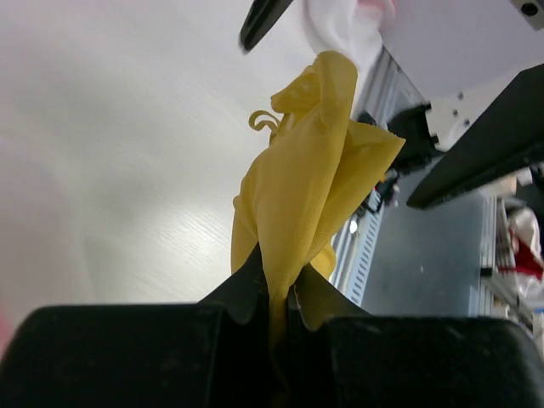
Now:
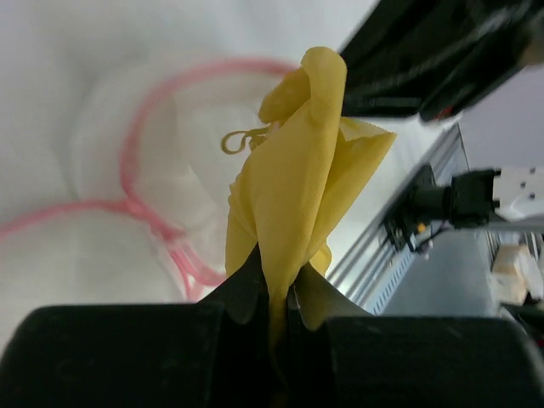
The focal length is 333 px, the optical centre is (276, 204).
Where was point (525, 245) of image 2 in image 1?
hidden
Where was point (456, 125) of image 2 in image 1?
[384, 49]
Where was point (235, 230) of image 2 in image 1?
moved
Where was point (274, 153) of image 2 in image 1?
moved
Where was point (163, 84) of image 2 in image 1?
[25, 215]
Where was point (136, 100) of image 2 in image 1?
[3, 248]
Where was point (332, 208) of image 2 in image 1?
moved
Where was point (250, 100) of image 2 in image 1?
[130, 172]
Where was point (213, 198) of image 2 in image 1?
[135, 287]
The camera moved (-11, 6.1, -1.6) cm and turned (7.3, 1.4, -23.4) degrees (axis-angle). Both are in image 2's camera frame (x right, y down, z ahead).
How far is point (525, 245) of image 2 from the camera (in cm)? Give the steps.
In image 1: hidden, so can't triangulate
Estimated depth ≈ 96.2 cm
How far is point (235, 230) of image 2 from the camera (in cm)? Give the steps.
In image 1: it moved, so can't triangulate
Estimated depth ≈ 14.4 cm
